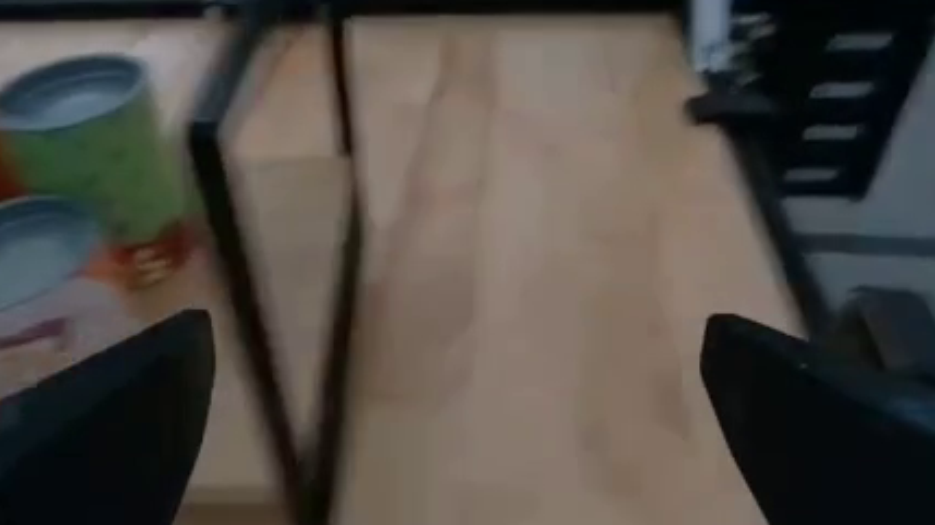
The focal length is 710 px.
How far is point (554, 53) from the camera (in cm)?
57.9
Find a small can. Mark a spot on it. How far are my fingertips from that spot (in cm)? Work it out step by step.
Where the fingertips would meet: at (473, 352), depth ≈ 11.0 cm
Small can: at (70, 114), depth ≈ 27.3 cm
Forward = object depth - fingertip depth = 27.3 - 11.0 = 16.3 cm
Right of the fingertips ≈ -14.1 cm
Down from the fingertips ≈ -6.3 cm
Straight-line distance = √(forward² + right² + down²) = √(16.3² + (-14.1)² + (-6.3)²) = 22.5 cm
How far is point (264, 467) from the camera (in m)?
0.24
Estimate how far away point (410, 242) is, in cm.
40.1
